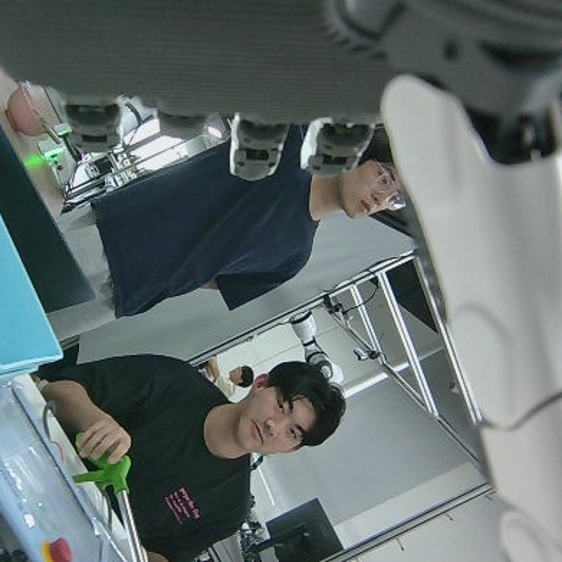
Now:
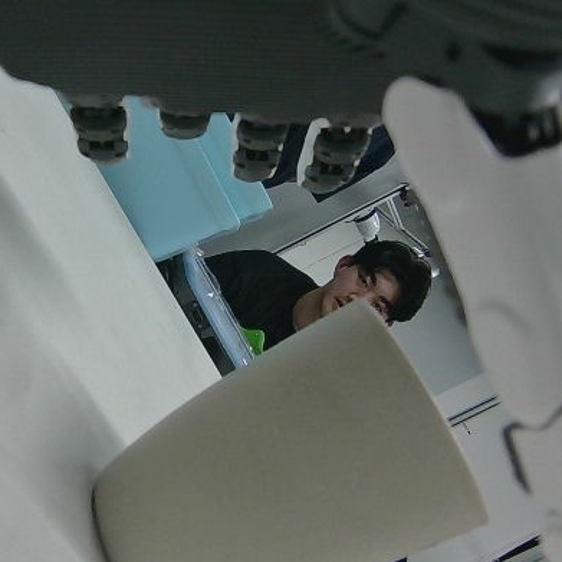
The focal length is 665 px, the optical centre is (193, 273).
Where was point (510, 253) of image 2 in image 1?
moved
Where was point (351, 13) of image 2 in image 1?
on the gripper
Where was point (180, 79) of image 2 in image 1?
on the gripper
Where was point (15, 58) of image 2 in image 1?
on the gripper
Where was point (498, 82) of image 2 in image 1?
on the gripper
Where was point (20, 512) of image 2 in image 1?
out of view
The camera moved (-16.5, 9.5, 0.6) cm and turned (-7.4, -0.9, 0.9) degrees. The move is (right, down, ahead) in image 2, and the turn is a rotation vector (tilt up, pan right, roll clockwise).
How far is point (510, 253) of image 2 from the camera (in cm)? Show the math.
Match in image 1: it moved, so can't triangulate
Depth by eye ≈ 7.2 cm
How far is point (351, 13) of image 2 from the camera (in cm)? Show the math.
Match in image 1: it moves with the camera, so can't triangulate
Depth by eye ≈ 7.3 cm
